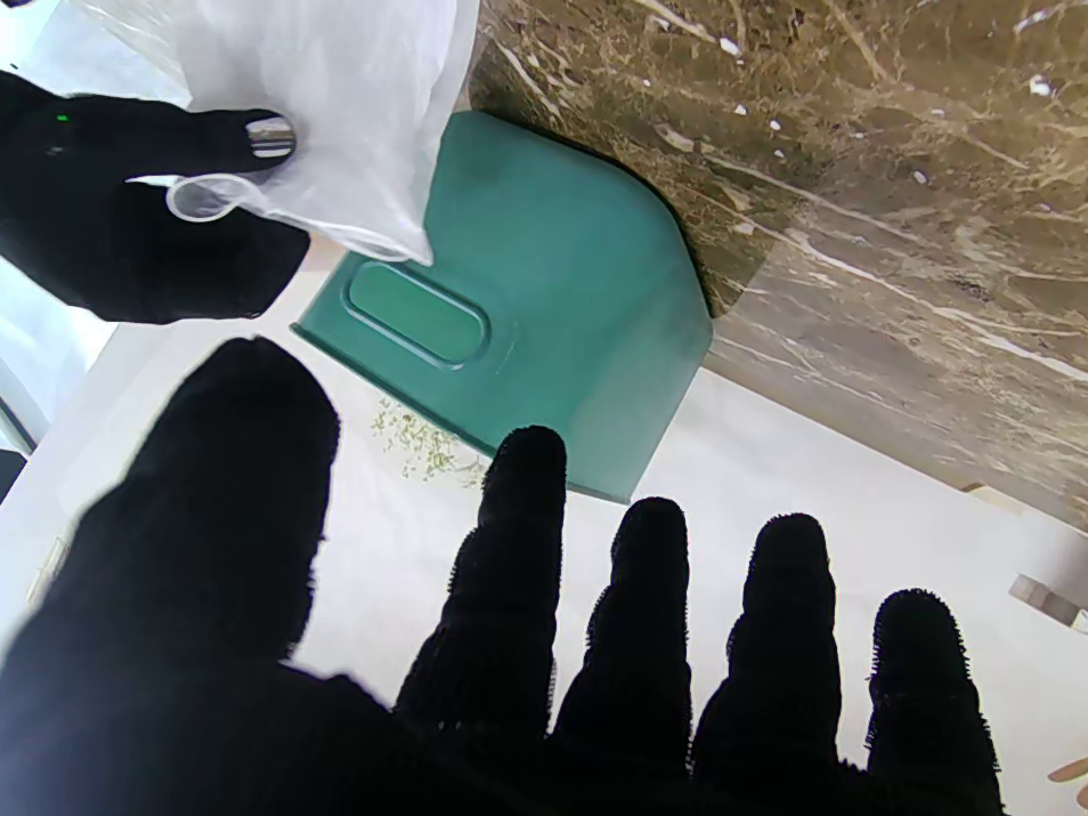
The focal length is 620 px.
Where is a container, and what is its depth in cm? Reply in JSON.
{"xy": [527, 308], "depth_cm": 27.4}
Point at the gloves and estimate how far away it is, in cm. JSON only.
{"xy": [147, 140], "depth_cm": 21.0}
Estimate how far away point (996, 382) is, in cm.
28.5
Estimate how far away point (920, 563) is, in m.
0.529
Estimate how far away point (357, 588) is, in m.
0.754
